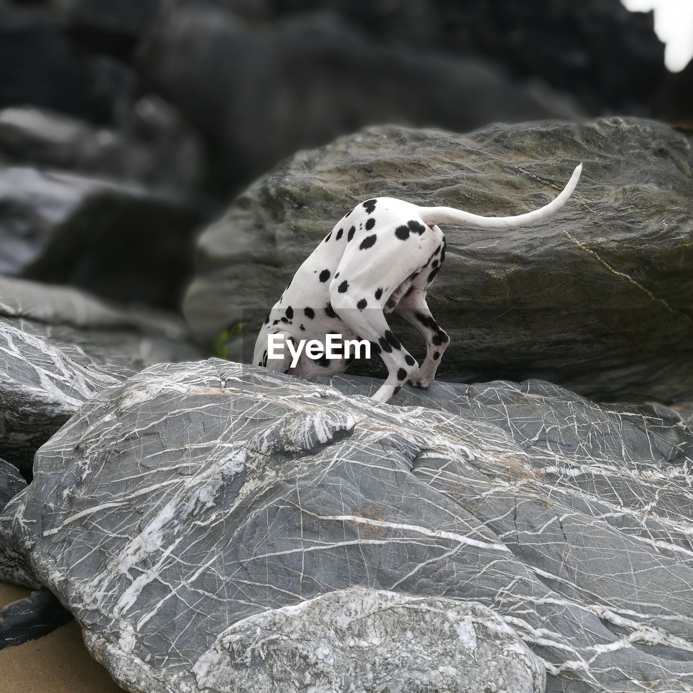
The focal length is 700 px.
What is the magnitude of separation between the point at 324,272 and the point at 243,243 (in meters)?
1.60

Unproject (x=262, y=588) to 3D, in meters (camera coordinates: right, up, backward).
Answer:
(-0.31, -0.88, -2.54)

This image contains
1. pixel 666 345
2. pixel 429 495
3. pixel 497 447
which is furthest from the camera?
pixel 666 345

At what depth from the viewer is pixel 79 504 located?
305cm

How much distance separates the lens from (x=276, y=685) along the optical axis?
2.27m

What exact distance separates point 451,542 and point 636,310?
288cm

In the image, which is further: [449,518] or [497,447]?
[497,447]

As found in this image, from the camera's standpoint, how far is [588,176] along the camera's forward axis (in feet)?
17.3

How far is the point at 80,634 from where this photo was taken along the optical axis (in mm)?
3158

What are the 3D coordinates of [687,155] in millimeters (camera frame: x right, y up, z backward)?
(2590, 1448, -5281)

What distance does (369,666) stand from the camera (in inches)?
89.9

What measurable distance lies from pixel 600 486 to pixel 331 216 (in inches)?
110

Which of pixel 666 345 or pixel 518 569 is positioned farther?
pixel 666 345

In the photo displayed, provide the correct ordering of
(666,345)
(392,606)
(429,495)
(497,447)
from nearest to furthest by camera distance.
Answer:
(392,606) < (429,495) < (497,447) < (666,345)

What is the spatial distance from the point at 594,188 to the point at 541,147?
21.4 inches

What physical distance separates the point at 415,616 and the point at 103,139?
1826 millimetres

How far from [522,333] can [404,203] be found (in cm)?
149

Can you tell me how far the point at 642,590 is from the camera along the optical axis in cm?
292

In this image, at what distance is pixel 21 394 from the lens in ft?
12.8

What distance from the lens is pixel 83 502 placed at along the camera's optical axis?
3.04 metres

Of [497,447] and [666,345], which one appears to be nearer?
[497,447]

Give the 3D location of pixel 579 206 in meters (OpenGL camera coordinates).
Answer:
(1.67, 1.01, -5.01)

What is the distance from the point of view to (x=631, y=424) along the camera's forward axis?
440cm
